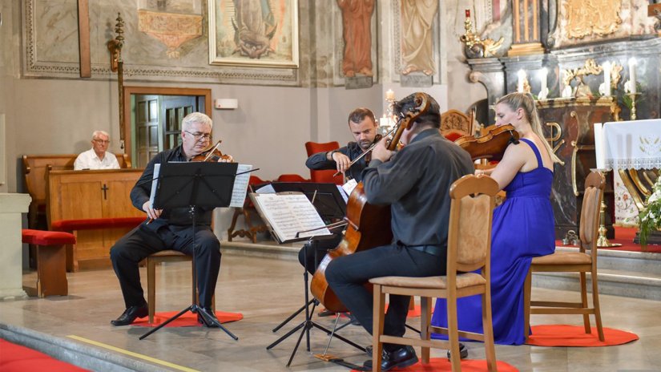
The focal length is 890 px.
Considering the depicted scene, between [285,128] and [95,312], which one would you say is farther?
[285,128]

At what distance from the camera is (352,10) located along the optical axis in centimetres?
1190

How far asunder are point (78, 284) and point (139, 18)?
4397 millimetres

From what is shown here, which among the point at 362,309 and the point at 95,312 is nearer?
the point at 362,309

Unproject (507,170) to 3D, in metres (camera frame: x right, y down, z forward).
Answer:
(0.98, -0.09, 4.91)

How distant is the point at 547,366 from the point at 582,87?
7621 mm

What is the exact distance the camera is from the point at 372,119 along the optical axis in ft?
17.7

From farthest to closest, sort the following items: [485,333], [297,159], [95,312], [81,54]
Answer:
[297,159] > [81,54] > [95,312] > [485,333]

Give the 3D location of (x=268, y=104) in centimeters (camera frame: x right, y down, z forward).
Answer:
(-85, -112, 1223)

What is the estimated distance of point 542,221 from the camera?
494cm

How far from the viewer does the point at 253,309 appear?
614 cm

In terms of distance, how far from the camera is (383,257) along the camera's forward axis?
388 centimetres

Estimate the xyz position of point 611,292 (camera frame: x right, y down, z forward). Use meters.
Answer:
(2.14, 0.81, 6.79)

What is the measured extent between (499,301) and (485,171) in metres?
0.84

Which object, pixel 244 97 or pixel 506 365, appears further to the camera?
pixel 244 97

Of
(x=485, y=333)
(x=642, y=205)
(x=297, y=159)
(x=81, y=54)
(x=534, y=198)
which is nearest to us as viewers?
(x=485, y=333)

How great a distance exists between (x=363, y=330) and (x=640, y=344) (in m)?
1.55

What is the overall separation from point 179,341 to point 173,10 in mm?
7183

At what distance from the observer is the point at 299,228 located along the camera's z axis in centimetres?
434

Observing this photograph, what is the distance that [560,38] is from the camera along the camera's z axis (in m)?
11.5

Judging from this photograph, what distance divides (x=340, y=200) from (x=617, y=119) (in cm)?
684

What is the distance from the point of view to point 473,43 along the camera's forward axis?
11.8m

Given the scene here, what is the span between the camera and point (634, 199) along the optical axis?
8312 millimetres
